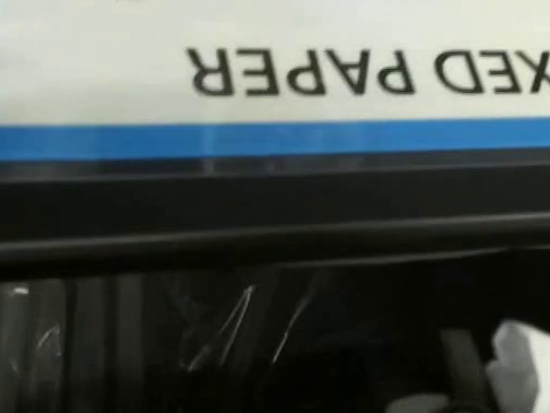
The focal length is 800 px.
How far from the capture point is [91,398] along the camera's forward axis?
0.558 m

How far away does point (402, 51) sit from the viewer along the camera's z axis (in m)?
0.254

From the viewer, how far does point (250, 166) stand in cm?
22.1

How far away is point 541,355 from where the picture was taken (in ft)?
0.479

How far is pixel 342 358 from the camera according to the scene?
0.607 metres

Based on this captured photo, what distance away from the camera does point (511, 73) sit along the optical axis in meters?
0.257

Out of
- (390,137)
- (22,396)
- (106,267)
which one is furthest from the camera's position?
(22,396)

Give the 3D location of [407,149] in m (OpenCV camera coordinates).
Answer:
(0.039, -0.017, 0.233)

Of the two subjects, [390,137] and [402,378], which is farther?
[402,378]

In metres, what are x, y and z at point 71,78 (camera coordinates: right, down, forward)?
(-0.054, -0.034, 0.226)

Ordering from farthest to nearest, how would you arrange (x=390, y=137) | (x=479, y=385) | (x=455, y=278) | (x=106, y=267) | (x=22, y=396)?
(x=455, y=278)
(x=22, y=396)
(x=390, y=137)
(x=106, y=267)
(x=479, y=385)

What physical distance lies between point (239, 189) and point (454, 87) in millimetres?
80

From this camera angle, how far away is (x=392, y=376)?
612mm

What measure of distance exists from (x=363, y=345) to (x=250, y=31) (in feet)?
1.330

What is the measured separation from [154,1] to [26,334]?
1.043ft

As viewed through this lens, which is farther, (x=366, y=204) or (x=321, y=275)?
(x=321, y=275)

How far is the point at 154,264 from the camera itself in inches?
8.40

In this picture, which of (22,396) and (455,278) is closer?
(22,396)

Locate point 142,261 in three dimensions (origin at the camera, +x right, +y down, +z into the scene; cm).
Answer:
(-3.4, 1.5, 21.0)

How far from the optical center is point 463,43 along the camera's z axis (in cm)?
26.0

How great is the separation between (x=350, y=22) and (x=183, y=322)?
14.64 inches

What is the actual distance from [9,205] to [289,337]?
0.417m

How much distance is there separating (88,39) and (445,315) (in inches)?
17.15
